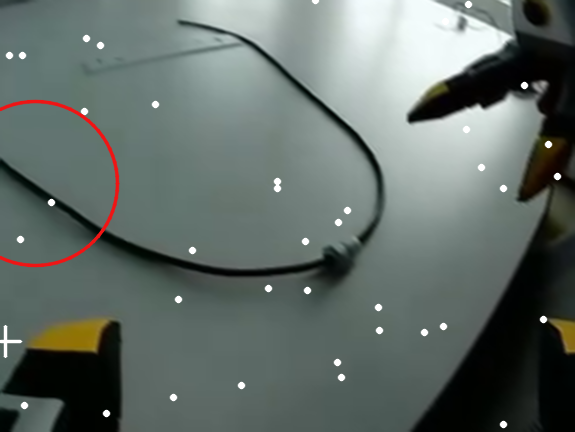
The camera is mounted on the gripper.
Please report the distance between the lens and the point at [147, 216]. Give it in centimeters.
31.0 centimetres
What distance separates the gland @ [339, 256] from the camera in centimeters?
29.5 centimetres
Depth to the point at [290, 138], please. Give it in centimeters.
43.3 centimetres
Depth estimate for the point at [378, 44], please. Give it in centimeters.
80.0 centimetres
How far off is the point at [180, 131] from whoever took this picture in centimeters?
40.6 centimetres
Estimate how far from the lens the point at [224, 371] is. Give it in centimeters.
22.7 centimetres
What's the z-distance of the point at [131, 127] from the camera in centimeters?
39.6 centimetres
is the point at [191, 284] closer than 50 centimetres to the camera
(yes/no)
yes
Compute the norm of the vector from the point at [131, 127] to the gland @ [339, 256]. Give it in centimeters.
27.6 centimetres
